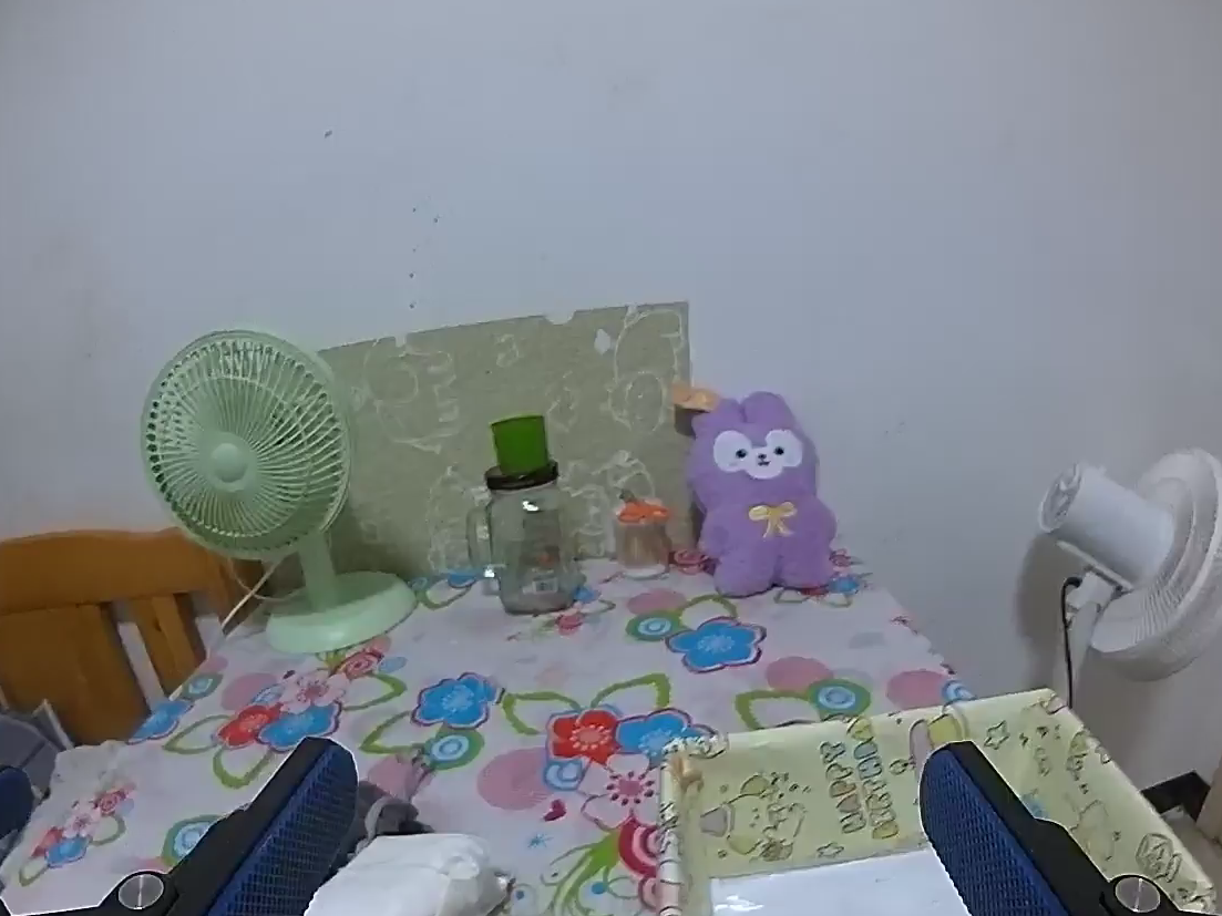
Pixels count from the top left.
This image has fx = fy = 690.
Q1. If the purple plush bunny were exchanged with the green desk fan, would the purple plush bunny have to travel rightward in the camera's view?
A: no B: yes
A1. A

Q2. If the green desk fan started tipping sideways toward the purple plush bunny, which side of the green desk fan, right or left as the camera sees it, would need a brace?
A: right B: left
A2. A

